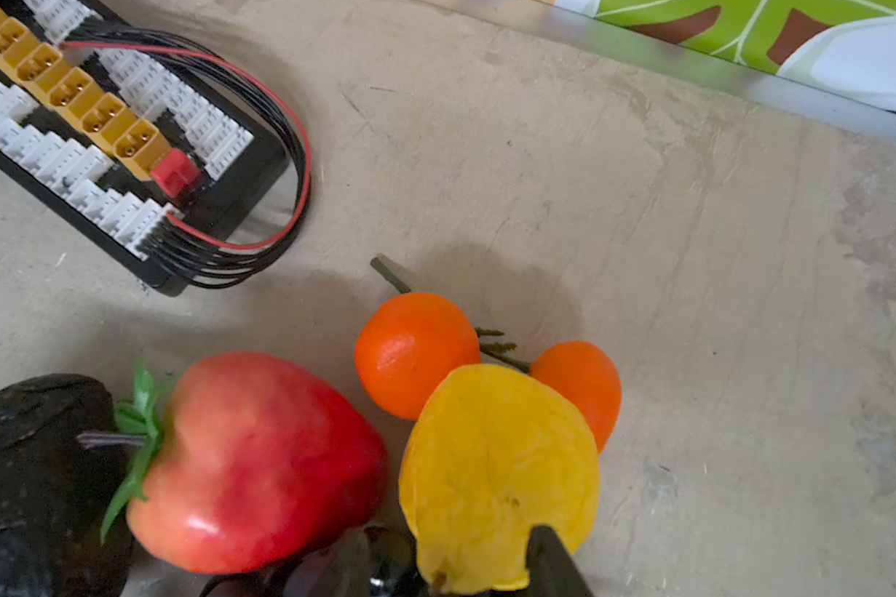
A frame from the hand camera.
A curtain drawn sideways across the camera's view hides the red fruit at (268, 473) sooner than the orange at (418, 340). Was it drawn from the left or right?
left
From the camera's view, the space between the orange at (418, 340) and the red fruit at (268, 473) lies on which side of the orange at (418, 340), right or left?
left
